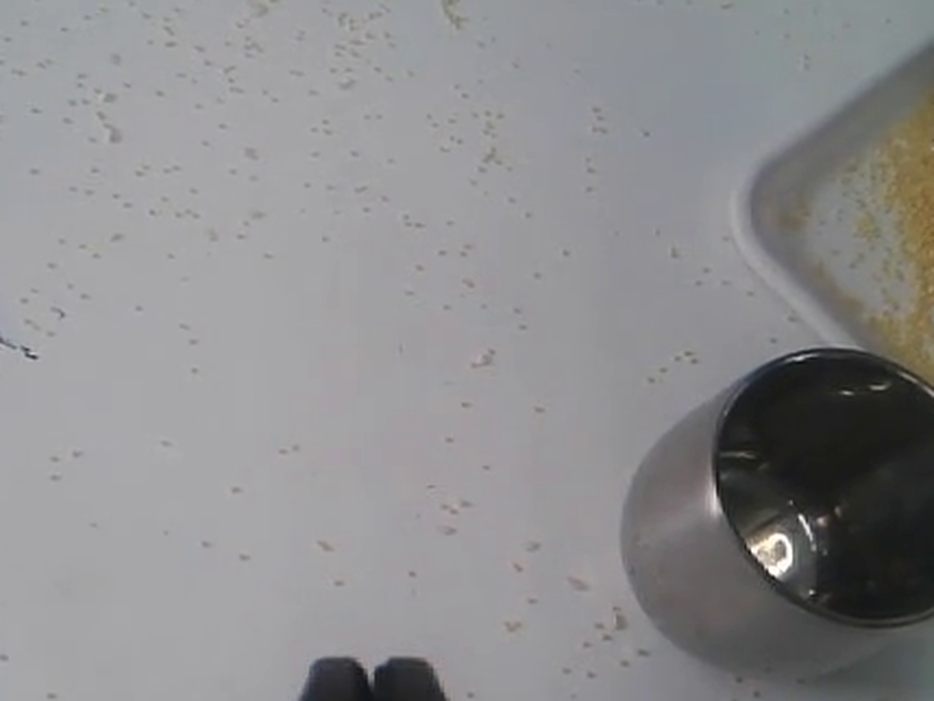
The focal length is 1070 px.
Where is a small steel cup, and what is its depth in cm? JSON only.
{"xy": [815, 512], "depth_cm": 31.0}
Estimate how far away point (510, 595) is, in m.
0.318
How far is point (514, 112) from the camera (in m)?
0.381
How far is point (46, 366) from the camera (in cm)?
33.1
